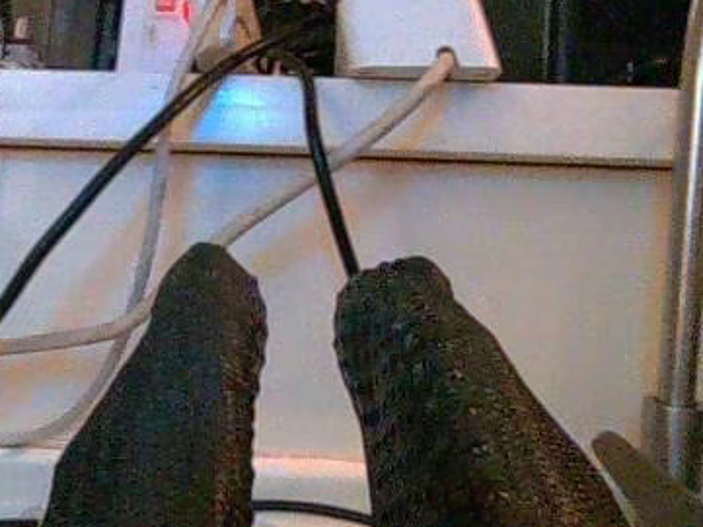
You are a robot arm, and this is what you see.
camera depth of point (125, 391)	7.3 cm
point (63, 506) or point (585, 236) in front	point (63, 506)
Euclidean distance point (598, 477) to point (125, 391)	4.4 cm
